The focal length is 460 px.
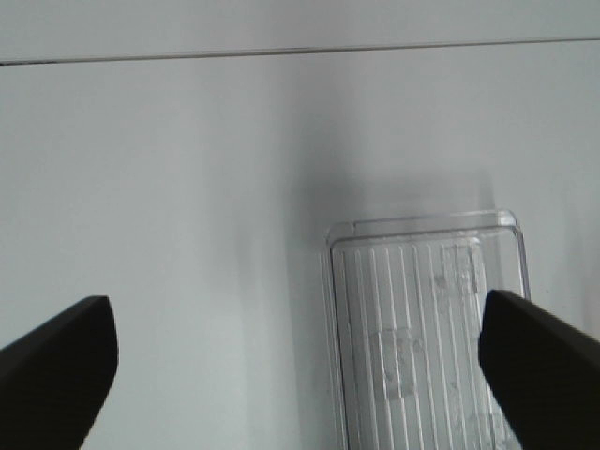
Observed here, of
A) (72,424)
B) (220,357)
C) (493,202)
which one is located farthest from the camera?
(493,202)

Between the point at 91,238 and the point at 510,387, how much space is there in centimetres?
32.0

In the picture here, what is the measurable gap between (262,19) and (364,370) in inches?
11.36

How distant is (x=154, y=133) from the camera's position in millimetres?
364

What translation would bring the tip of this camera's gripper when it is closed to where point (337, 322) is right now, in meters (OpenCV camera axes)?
(0.030, 0.057, 0.230)

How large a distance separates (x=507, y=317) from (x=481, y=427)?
0.292m

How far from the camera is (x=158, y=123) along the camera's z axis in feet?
1.197

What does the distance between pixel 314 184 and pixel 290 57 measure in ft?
0.346

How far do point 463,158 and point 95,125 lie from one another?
29.2 centimetres

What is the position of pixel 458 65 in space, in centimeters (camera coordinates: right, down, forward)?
(13.2, -11.4, 38.2)

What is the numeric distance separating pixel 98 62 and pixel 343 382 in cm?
31.2

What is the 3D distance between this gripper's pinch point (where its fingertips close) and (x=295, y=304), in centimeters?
23.7

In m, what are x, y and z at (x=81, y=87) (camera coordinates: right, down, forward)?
(-0.170, -0.092, 0.365)

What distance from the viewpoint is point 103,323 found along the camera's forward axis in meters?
0.112

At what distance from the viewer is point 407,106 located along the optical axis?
14.80 inches

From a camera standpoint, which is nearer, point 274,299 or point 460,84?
point 274,299

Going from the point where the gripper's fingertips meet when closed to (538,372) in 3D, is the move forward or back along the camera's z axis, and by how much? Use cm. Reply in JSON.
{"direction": "back", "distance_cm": 2.4}

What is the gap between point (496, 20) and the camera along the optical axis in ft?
1.273

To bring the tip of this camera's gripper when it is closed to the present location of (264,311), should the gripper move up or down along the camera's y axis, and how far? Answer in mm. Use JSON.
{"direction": "down", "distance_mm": 50}

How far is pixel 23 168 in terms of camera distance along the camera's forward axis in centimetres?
35.6

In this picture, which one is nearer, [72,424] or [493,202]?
[72,424]

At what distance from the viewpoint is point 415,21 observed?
0.385 metres

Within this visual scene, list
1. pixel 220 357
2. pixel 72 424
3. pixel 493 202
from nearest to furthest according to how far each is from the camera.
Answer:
pixel 72 424 < pixel 220 357 < pixel 493 202

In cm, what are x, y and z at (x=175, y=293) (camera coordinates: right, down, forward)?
(-9.2, 6.8, 35.0)

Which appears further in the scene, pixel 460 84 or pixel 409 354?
pixel 460 84

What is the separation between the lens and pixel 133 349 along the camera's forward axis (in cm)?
34.4

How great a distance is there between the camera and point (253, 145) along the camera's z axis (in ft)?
1.202
